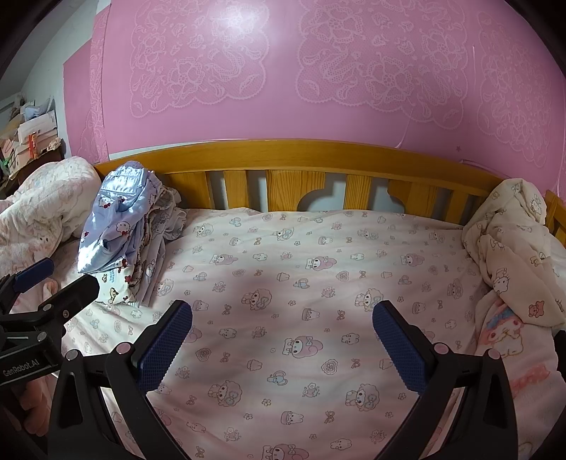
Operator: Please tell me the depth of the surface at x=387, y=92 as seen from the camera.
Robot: 12.4 in.
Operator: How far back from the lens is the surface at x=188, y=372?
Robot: 8.7 in.
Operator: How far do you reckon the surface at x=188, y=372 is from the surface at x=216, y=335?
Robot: 2.6 in.
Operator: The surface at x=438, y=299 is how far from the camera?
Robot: 10.5 in.
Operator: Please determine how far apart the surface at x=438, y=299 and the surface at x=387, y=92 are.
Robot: 14.8 in.
